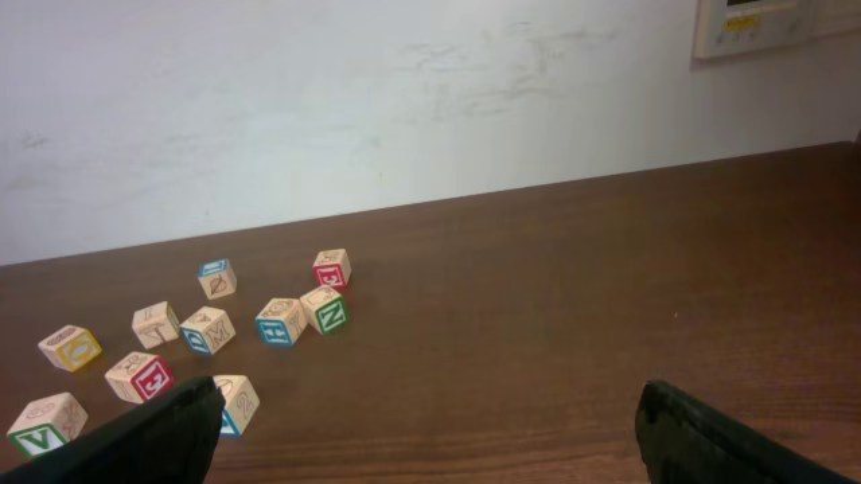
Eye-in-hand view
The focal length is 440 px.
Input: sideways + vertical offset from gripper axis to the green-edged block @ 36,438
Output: 11.4 in to the left, 7.7 in down.
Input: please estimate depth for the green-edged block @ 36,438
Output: 12.6 in.
